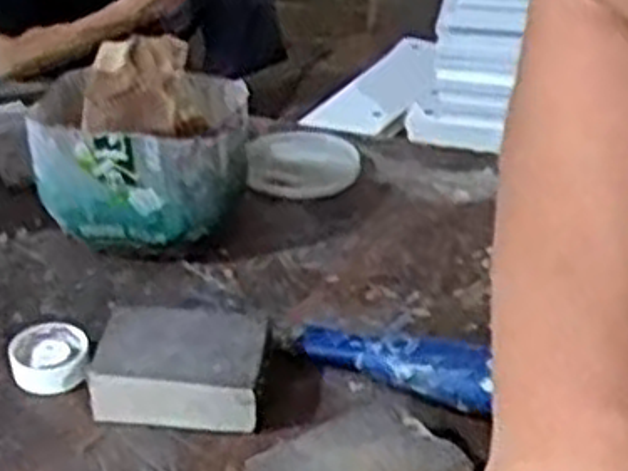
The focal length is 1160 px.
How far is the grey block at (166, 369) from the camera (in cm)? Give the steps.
Edge pixels: (87, 367), (262, 367)
Physical span ≈ 7.4 cm
Span in pixels = 262 - 87 = 175 px
Distance = focal length · physical span / span in pixels = 1160 · 7.4 / 175 = 49.1 cm
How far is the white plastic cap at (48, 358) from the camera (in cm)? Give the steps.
Edge pixels: (7, 358), (89, 358)
Physical span ≈ 3.6 cm
Span in pixels = 89 - 7 = 82 px
Distance = focal length · physical span / span in pixels = 1160 · 3.6 / 82 = 50.9 cm
